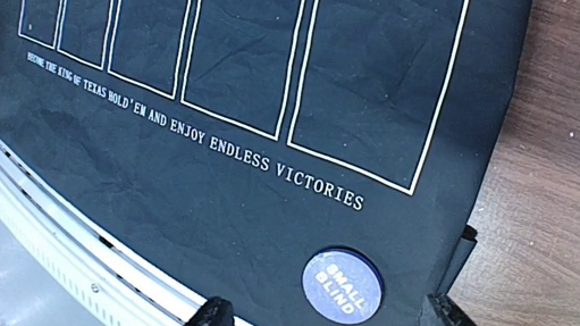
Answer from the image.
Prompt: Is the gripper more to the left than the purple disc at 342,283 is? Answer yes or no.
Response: yes

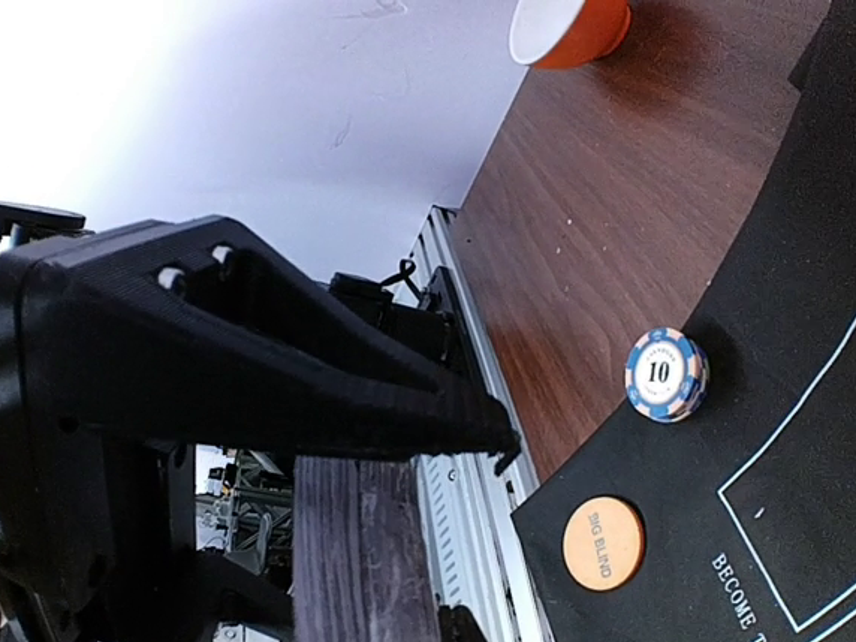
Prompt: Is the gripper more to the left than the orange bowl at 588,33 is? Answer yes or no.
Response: yes

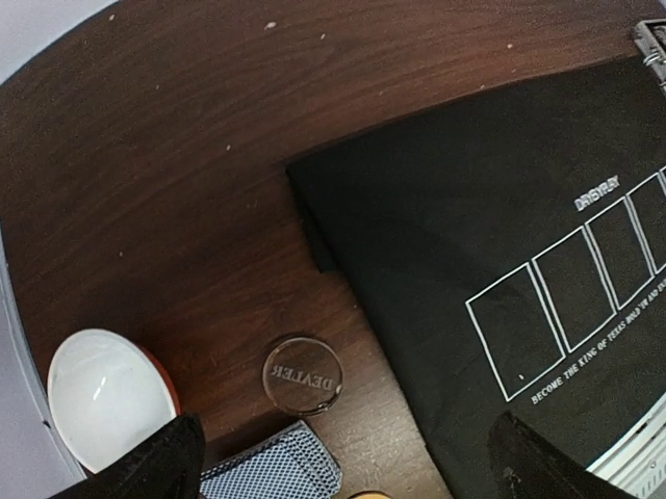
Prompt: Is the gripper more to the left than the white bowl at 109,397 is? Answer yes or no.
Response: no

